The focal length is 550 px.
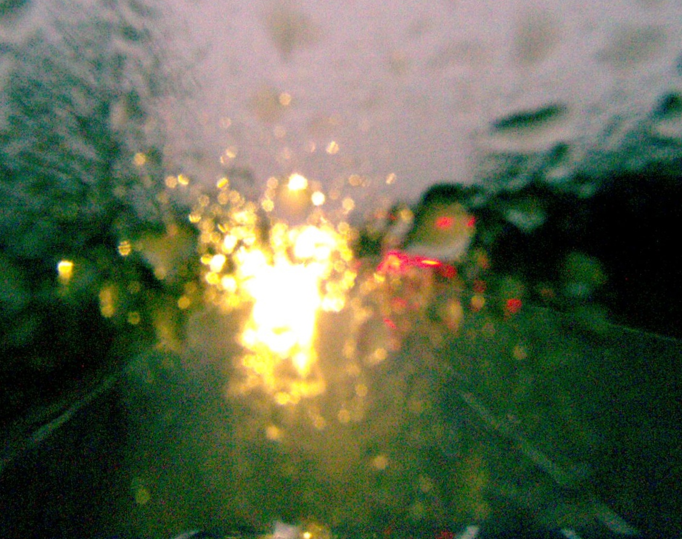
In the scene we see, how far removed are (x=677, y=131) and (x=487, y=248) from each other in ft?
42.3

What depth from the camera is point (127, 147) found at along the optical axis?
1645 cm

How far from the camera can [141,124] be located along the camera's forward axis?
17360 mm

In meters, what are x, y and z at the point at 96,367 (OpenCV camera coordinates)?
(-3.52, 1.41, 7.60)

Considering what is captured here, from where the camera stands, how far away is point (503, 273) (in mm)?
23935

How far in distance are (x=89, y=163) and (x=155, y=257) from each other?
808 cm

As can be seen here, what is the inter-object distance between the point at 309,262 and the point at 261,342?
1660 cm

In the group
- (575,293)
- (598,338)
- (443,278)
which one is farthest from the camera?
(575,293)

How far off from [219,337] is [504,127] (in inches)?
884

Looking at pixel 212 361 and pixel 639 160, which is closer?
pixel 212 361

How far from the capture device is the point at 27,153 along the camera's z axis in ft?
47.5

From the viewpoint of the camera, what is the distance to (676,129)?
16.9 metres

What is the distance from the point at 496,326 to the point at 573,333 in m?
1.36

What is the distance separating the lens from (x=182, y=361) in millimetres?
7980

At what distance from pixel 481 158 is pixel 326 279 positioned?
1019cm

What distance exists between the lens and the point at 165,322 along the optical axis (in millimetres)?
12289

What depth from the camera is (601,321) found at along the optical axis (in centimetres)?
1135

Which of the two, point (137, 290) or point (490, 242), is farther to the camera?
point (490, 242)

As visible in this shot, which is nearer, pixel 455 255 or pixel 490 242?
pixel 490 242

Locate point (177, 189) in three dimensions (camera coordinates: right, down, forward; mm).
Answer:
(-9406, -4493, 30232)

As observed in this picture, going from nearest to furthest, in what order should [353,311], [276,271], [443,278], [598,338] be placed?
[598,338] < [353,311] < [443,278] < [276,271]

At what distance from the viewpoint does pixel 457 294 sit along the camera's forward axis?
17.8 metres

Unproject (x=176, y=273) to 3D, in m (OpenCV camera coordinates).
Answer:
(-9.45, 0.26, 30.44)
